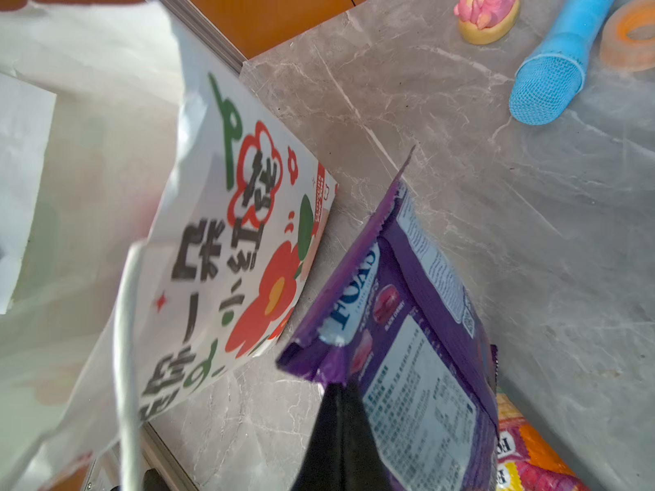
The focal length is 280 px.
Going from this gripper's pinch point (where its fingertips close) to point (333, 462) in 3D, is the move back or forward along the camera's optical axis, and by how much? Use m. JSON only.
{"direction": "back", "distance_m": 0.033}

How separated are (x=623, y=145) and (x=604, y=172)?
0.022m

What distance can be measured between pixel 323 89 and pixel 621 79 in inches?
13.91

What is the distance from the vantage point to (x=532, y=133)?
0.237 m

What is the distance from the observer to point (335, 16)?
1.572 feet

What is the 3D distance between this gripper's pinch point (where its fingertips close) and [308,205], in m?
0.179

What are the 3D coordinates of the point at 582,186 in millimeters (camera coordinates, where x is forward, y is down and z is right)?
(205, -43, 200)

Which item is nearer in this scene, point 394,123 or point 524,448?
point 524,448

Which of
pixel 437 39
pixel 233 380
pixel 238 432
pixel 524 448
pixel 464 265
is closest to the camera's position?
pixel 524 448

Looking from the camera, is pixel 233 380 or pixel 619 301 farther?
pixel 233 380

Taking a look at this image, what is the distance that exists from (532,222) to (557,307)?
6.5cm

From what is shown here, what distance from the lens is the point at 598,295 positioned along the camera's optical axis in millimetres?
185

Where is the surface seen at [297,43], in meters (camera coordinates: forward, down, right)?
(0.534, -0.372, -0.058)

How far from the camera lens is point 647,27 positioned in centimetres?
19.7

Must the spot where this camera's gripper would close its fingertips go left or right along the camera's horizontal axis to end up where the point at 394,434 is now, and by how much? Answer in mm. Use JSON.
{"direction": "right", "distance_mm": 18}

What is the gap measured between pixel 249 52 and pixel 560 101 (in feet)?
2.158

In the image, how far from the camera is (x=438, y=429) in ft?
0.337

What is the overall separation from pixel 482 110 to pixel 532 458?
274 mm

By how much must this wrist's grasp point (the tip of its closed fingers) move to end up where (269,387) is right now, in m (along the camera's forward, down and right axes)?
(0.248, 0.112, -0.072)

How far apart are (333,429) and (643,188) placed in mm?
263

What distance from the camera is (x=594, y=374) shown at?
6.98 inches

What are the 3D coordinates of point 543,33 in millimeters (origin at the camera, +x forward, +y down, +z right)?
(253, -194, 211)

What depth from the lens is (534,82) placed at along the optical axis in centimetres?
20.6

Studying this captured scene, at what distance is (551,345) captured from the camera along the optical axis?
19.4cm

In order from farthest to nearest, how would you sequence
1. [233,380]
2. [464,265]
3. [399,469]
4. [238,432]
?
1. [233,380]
2. [238,432]
3. [464,265]
4. [399,469]

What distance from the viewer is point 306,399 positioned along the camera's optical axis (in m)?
0.308

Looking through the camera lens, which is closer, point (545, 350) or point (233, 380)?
point (545, 350)
